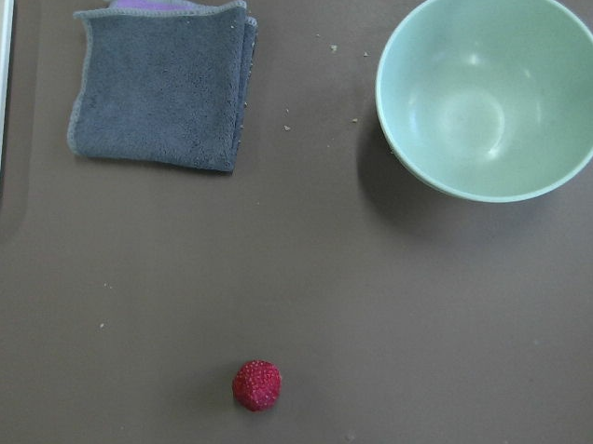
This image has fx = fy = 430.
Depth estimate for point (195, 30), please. 32 centimetres
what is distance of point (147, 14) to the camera 32 centimetres
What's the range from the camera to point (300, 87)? 32 centimetres
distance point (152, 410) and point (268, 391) 9 centimetres
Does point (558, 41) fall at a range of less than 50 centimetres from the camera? yep
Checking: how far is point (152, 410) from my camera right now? 30 centimetres
